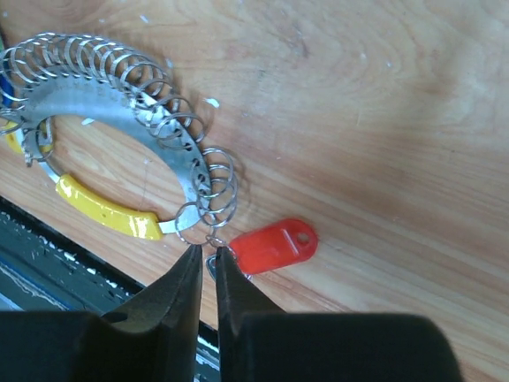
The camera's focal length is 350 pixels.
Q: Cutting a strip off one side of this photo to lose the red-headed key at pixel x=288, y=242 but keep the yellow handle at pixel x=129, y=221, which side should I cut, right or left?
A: right
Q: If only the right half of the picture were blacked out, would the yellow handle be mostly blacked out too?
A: no
